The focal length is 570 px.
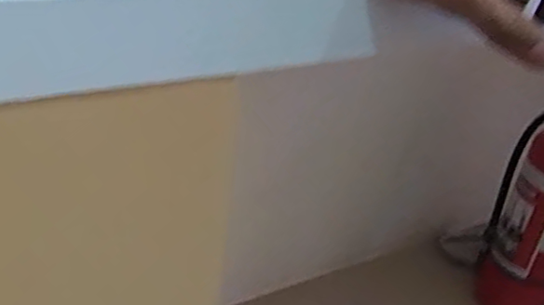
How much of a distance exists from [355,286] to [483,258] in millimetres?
283

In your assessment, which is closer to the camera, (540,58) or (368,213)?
(540,58)

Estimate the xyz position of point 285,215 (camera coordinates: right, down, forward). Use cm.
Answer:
(2.7, 12.6, 113.2)

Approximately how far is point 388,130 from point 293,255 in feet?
1.085

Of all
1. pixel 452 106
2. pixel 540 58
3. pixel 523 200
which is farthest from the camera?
pixel 523 200

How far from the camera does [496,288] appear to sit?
46.14 inches

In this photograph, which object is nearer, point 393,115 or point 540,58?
point 540,58

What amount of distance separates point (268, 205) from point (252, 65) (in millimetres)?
859

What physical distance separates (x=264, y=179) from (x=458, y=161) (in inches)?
13.89

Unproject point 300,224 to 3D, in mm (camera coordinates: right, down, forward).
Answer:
(57, 145, 1136)

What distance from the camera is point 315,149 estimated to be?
1056 millimetres

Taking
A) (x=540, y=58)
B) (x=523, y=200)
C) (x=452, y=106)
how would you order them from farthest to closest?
(x=523, y=200) → (x=452, y=106) → (x=540, y=58)

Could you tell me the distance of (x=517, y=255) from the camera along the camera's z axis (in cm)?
104.7

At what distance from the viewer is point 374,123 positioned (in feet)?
3.318

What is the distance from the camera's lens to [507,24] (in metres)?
0.259

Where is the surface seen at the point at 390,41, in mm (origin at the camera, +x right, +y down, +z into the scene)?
(188, -176, 899)

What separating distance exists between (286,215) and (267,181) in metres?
0.093

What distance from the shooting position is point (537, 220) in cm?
100.9

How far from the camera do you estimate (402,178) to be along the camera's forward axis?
3.403ft

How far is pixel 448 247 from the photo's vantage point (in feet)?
4.140

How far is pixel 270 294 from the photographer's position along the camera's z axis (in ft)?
3.742

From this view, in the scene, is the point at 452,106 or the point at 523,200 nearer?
the point at 452,106

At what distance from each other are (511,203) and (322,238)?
1.181 ft
